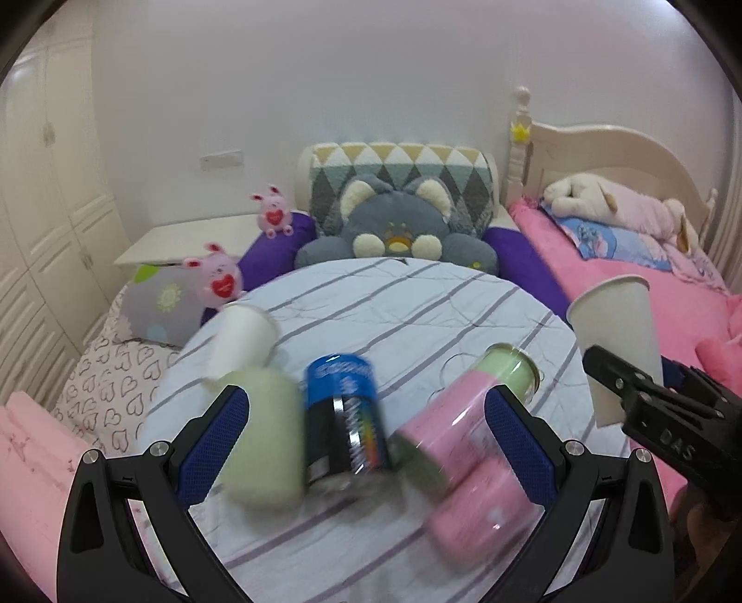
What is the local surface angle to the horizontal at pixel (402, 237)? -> around 55°
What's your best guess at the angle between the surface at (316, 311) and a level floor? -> around 0°
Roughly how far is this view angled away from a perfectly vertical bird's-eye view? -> around 50°
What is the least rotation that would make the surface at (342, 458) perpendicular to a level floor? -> around 78°
